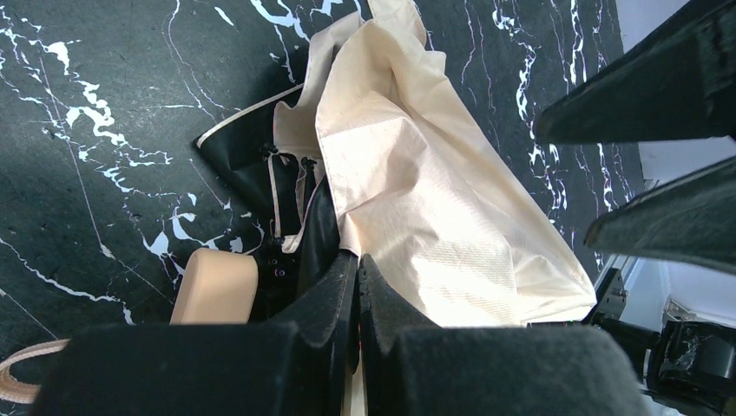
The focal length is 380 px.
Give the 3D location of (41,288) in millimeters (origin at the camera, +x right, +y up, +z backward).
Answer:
(-120, -29, -139)

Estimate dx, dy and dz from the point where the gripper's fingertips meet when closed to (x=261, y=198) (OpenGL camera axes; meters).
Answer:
(-0.047, 0.024, -0.036)

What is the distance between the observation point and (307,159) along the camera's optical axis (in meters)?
0.17

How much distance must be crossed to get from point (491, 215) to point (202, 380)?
14.4cm

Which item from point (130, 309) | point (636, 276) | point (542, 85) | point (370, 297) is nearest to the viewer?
point (370, 297)

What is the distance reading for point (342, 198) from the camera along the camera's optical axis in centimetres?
14.6

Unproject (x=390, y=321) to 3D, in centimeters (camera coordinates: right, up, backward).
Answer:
(0.6, -2.3, -8.0)

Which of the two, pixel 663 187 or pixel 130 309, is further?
pixel 130 309

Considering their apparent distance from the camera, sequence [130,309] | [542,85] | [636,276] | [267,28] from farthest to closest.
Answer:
[636,276] → [542,85] → [267,28] → [130,309]

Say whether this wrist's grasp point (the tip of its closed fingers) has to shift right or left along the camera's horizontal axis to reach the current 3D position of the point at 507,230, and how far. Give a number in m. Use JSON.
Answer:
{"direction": "right", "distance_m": 0.063}

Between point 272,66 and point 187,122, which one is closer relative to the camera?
point 187,122

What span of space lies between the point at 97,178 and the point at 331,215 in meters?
0.09

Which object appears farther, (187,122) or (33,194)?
(187,122)

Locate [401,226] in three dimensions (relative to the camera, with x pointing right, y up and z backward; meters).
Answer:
(0.015, -0.006, -0.142)

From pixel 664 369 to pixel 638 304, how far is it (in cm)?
23.4

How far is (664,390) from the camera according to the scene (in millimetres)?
371

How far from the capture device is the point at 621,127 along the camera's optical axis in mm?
145

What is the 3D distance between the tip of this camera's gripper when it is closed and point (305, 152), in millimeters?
51

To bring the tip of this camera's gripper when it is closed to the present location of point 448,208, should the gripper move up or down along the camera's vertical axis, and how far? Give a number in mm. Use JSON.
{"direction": "up", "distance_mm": 19}

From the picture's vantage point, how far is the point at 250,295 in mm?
147

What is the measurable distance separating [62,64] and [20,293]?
8.6 cm

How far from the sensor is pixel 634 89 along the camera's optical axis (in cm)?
13.4

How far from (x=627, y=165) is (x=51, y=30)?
0.60m

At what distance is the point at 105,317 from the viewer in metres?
0.15

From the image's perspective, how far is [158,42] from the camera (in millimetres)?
157

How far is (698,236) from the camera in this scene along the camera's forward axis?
10.2cm

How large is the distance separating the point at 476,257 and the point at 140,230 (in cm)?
13.9
